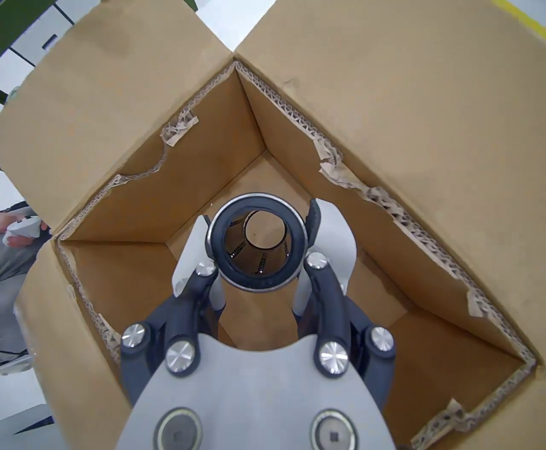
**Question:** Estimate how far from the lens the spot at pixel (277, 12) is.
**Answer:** 14.1cm

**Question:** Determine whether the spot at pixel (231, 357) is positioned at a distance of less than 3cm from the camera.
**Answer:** nope

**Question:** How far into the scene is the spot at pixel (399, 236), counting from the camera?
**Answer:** 13.7cm

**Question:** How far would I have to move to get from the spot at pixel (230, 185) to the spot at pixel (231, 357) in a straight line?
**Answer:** 26.8cm

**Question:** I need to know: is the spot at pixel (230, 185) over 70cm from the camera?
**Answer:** nope

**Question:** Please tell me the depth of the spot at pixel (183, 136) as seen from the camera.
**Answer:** 17.9cm

